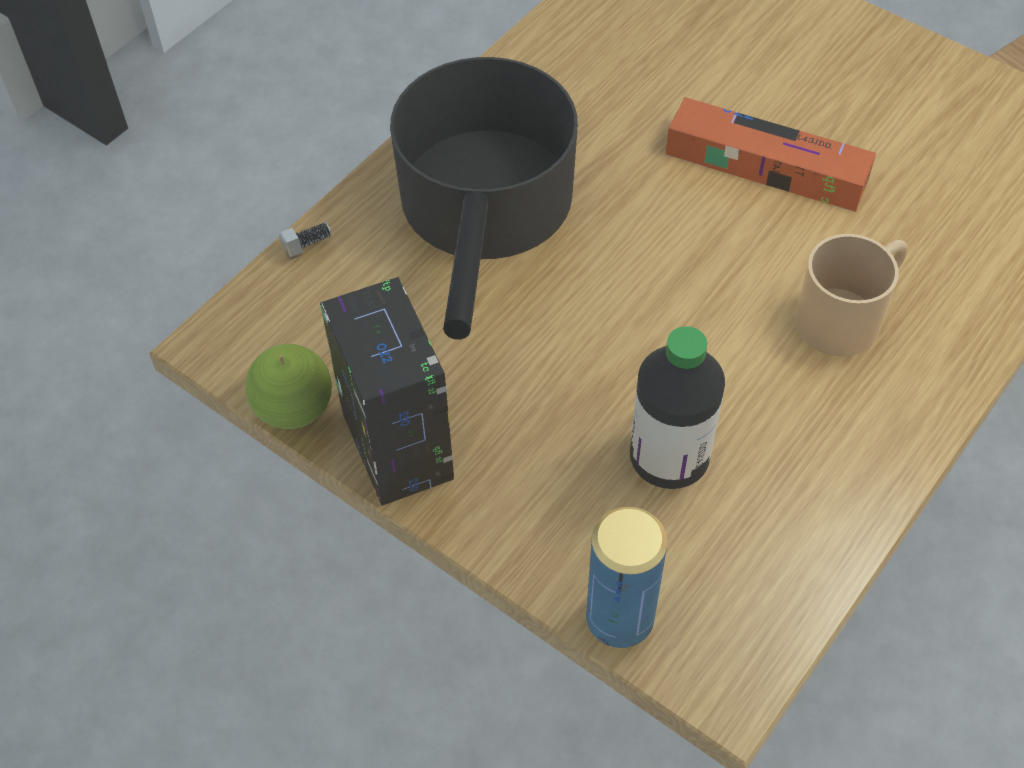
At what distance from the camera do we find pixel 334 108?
8.750ft

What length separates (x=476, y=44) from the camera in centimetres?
276.4

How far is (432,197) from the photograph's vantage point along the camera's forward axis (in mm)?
1240

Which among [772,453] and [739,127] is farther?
[739,127]

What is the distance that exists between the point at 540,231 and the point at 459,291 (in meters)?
0.19

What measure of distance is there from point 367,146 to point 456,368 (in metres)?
1.47

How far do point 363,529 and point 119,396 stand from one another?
0.49m

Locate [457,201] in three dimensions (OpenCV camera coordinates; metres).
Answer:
(-0.048, -0.161, 1.229)

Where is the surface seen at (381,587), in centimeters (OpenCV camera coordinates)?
(-19.6, 30.6, 209.3)

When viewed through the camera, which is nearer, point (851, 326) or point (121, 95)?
point (851, 326)

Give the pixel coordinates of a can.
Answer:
(625,576)

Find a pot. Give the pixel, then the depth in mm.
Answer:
(483,148), 1367 mm

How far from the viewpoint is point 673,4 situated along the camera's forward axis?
1489mm

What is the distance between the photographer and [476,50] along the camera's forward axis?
2.75 metres

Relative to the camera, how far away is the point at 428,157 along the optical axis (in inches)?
53.59

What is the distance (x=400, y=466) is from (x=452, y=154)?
387 millimetres

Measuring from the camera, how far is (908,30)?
1.46 m

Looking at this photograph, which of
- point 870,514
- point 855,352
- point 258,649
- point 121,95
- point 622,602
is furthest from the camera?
point 121,95

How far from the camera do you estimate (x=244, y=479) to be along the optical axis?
2.20 metres
